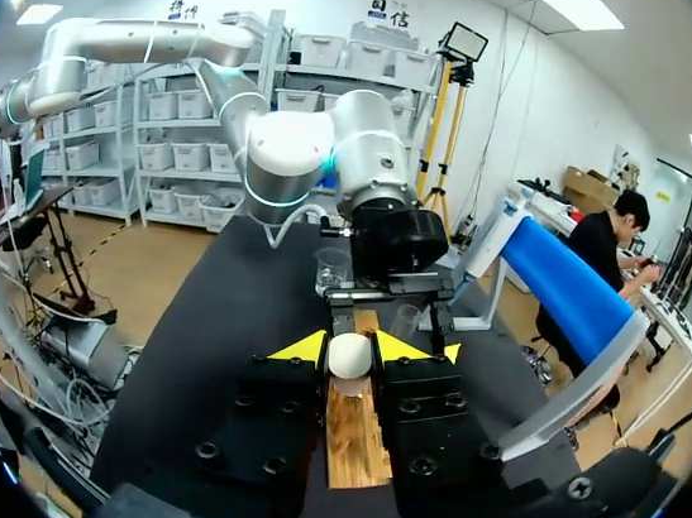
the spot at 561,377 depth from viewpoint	123.7 cm
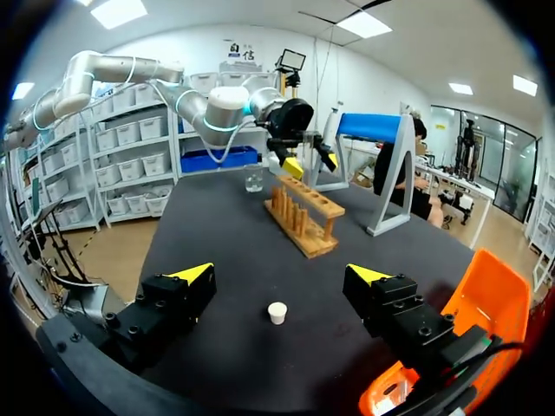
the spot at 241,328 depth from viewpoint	18.5 cm
